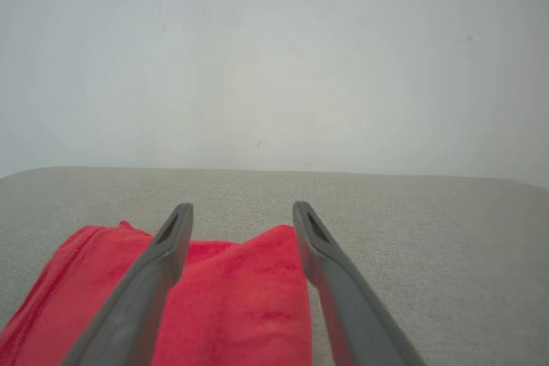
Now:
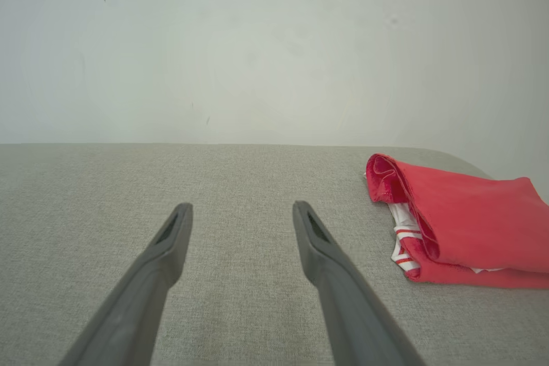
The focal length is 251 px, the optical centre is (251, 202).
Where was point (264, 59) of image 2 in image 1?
[323, 81]
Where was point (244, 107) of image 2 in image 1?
[298, 130]
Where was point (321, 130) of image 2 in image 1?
[382, 153]
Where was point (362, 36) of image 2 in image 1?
[433, 53]
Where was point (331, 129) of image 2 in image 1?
[394, 152]
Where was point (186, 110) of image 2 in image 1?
[239, 134]
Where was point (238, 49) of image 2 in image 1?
[295, 73]
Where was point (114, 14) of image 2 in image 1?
[174, 44]
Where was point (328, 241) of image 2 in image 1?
on the gripper
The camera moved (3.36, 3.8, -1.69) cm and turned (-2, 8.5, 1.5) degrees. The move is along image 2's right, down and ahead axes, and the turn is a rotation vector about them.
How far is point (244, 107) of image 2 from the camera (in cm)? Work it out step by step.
Match in image 1: (298, 130)
Lens distortion: small
Corrected for the turn = (298, 130) rotated by (2, -8.5, -1.5) degrees = (259, 121)
Disparity in x = 259 - 244 = 15 px
Pixels from centre = 259 - 251 = 8 px
Depth = (focal length * move right - pixels from centre * move ahead) / disparity = (251 * 3.36 - 8 * (-1.69)) / 15 = (843.36 - (-13.52)) / 15 = 856.88 / 15 = 57.1 cm
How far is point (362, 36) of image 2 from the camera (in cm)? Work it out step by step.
Match in image 1: (433, 53)
Lens distortion: too large to triangulate
Depth ≈ 49.0 cm
